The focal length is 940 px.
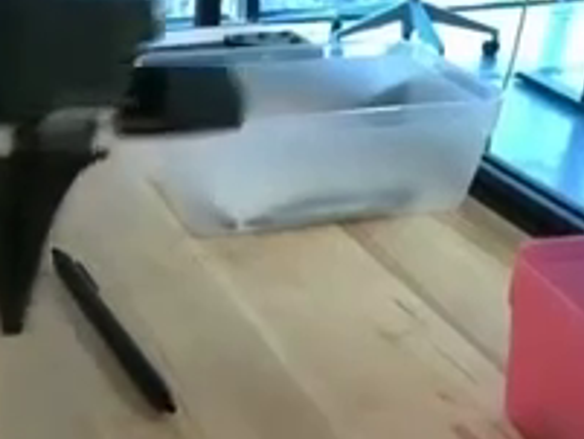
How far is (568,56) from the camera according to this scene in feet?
13.019

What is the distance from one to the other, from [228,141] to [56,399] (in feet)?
0.601

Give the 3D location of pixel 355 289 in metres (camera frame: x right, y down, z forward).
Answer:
(0.030, 0.035, 0.485)

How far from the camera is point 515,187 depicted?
0.581 metres

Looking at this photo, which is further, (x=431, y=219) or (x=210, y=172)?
(x=431, y=219)

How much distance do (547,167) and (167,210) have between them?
265.2cm

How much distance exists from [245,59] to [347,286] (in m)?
0.208

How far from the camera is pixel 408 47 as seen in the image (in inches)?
26.63

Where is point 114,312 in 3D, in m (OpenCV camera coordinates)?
(-0.084, 0.044, 0.440)

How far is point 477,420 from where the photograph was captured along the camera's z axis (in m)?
0.397

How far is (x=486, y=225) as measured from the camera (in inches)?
22.28

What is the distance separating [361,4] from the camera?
3.919 m

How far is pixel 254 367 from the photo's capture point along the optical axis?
0.413m

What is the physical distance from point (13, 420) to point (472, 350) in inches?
8.21

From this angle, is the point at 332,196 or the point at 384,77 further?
the point at 384,77

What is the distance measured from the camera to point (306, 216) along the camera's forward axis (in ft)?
1.772

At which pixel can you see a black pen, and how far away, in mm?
(117,335), 411 mm

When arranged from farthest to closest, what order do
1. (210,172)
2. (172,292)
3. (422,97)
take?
1. (422,97)
2. (210,172)
3. (172,292)
